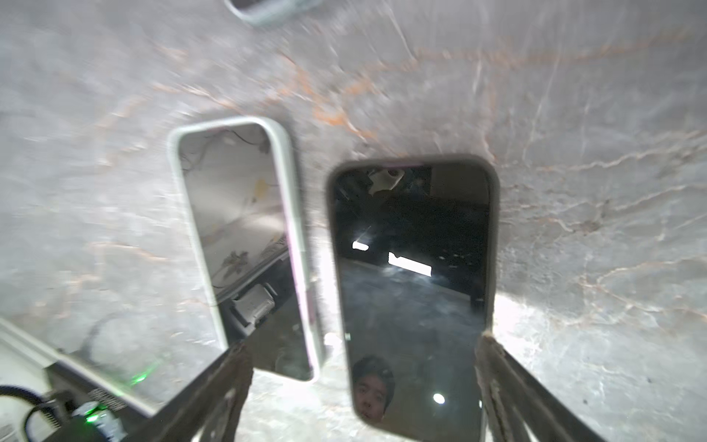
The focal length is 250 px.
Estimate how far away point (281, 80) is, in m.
0.12
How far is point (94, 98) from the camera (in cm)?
16.5
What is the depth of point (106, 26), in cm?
14.6
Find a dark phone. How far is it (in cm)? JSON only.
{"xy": [413, 268], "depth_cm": 11.9}
